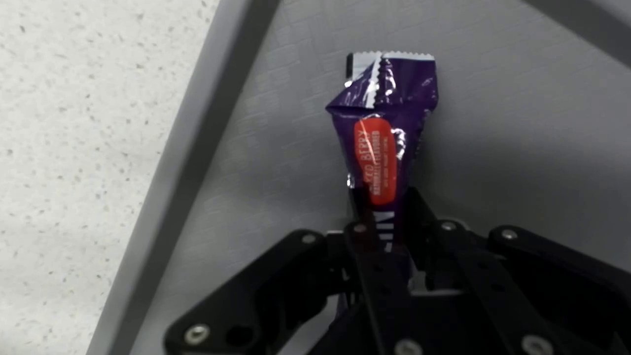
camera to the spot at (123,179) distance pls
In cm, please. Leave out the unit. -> 19
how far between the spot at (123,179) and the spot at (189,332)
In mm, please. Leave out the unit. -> 132
